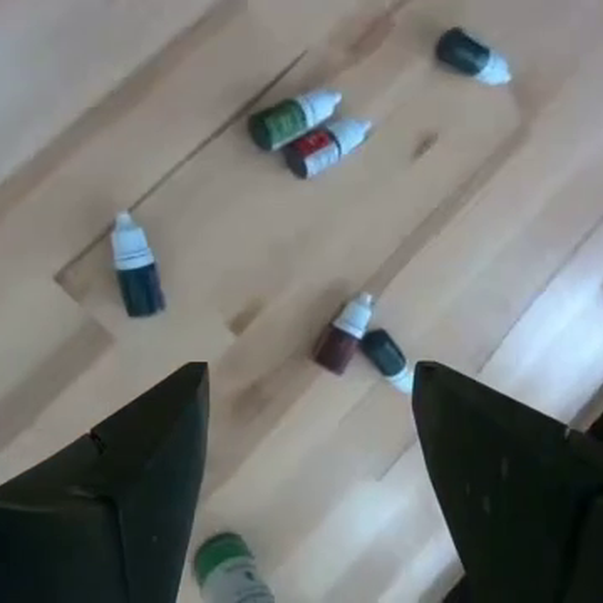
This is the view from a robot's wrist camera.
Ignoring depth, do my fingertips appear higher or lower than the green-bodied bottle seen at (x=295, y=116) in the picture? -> lower
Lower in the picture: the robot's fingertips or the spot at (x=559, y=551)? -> the spot at (x=559, y=551)
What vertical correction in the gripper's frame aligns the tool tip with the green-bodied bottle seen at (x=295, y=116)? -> 1.8 in up
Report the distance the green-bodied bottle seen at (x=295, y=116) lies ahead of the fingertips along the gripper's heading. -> ~7.3 in
